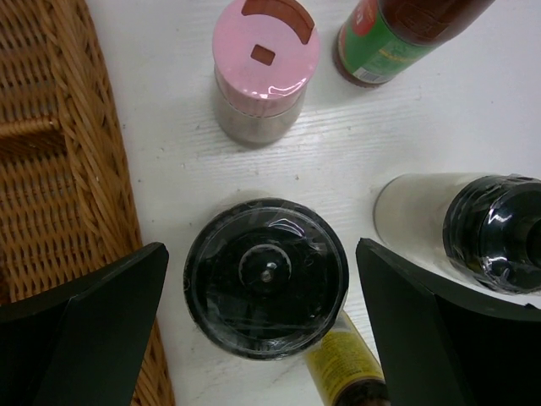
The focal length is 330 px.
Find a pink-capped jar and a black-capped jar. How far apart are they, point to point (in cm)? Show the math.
Pink-capped jar: at (265, 67), depth ≈ 14.2 cm
Black-capped jar: at (265, 219), depth ≈ 12.2 cm
Offset in the image plane ≈ 6.4 cm
Depth offset = 14.2 - 12.2 = 2.0 cm
Total distance = √(offset in the image plane² + depth offset²) = √(6.4² + 2.0²) = 6.7 cm
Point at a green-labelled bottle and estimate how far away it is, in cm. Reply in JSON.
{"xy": [385, 38], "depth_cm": 18.0}
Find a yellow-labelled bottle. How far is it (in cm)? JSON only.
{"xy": [342, 364], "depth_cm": 18.0}
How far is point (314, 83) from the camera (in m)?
0.250
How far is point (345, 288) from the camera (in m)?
0.129
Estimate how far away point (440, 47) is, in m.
0.259
